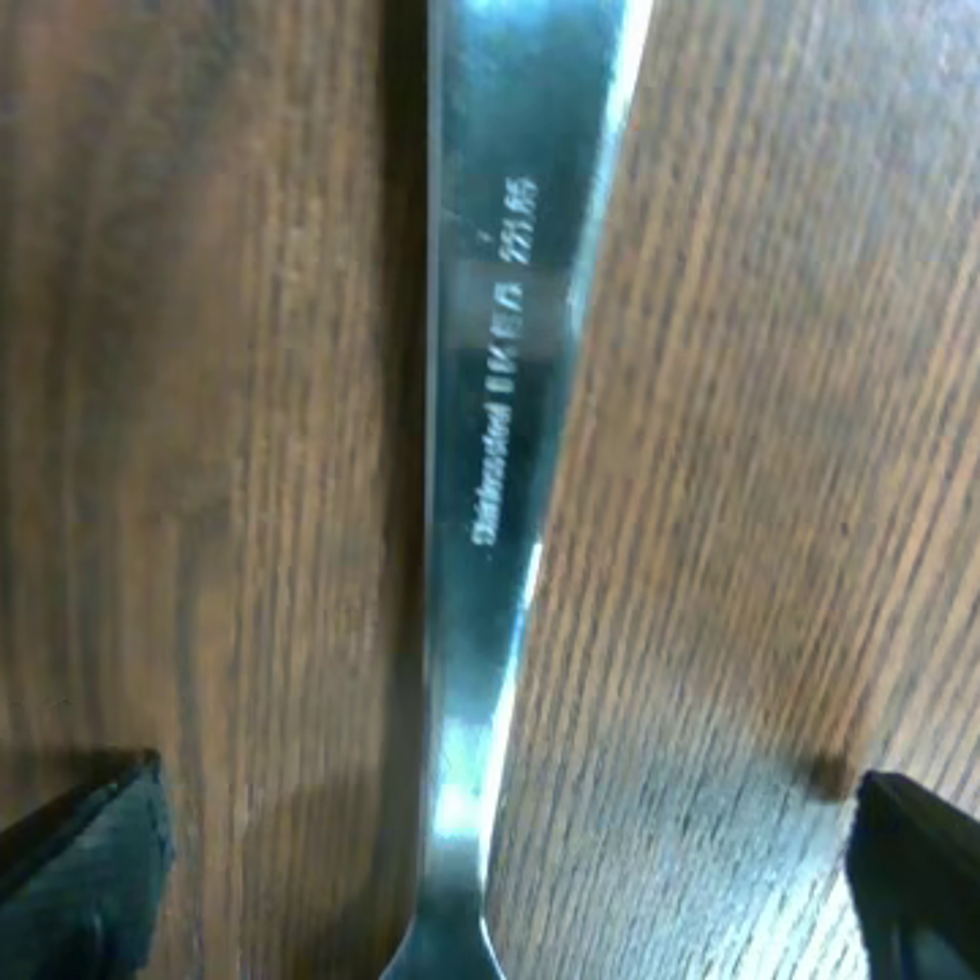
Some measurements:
Input: Tell me the end-effector-frame translation to the thin metal utensil at (x=537, y=58).
[A] right 0.3 cm; down 7.3 cm; forward 0.5 cm
[B] right 0.3 cm; up 7.3 cm; forward 0.5 cm
Output: [B]
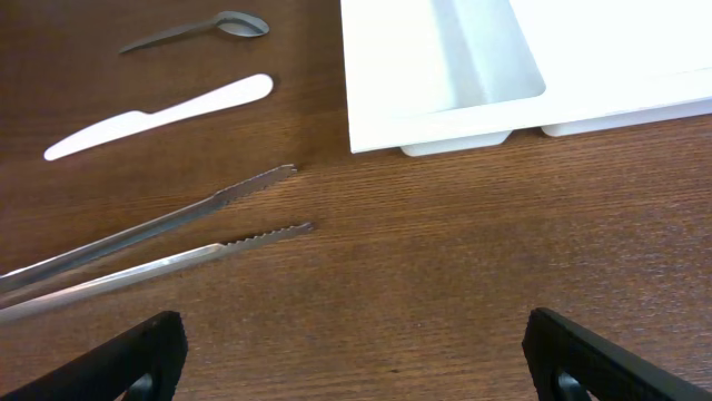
Input: Tell me the end-effector-frame translation to the spoon at (x=240, y=23).
[A] right 9.4 cm; up 7.3 cm; forward 25.1 cm
[B] right 9.4 cm; down 7.3 cm; forward 25.1 cm
[C] left 9.4 cm; up 7.3 cm; forward 25.1 cm
[D] left 9.4 cm; down 7.3 cm; forward 25.1 cm
Output: [C]
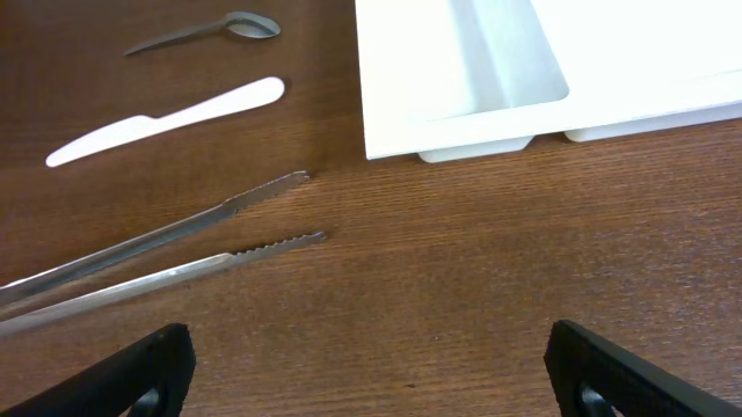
Input: Tell me the end-effector-frame translation to the spoon at (x=251, y=24).
[A] right 9.4 cm; up 7.3 cm; forward 25.1 cm
[B] left 9.4 cm; up 7.3 cm; forward 25.1 cm
[C] right 9.4 cm; down 7.3 cm; forward 25.1 cm
[D] left 9.4 cm; down 7.3 cm; forward 25.1 cm
Output: [B]
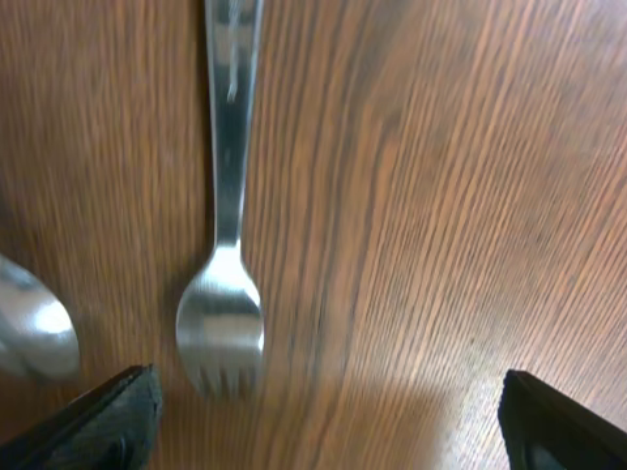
Input: Tell me the end-effector-frame translation to the handle at (x=229, y=46).
[A] right 2.4 cm; down 7.0 cm; forward 4.4 cm
[B] left 2.4 cm; down 7.0 cm; forward 4.4 cm
[C] right 2.4 cm; up 7.0 cm; forward 4.4 cm
[D] left 2.4 cm; up 7.0 cm; forward 4.4 cm
Output: [D]
